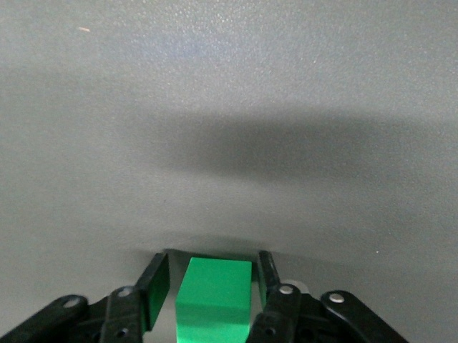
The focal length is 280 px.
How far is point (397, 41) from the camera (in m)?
0.114
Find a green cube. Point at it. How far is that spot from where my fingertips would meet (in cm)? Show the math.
Where the fingertips would meet: at (213, 279), depth: about 16.4 cm
Green cube: at (215, 293), depth: about 13.0 cm
Ahead = object depth - fingertip depth = 13.0 - 16.4 = -3.4 cm
Right of the fingertips: about 0.3 cm
Down from the fingertips: about -0.6 cm
Distance = sqrt(ahead^2 + right^2 + down^2) = sqrt((-3.4)^2 + 0.3^2 + (-0.6)^2) = 3.5 cm
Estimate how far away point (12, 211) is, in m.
0.157
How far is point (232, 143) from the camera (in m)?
0.134
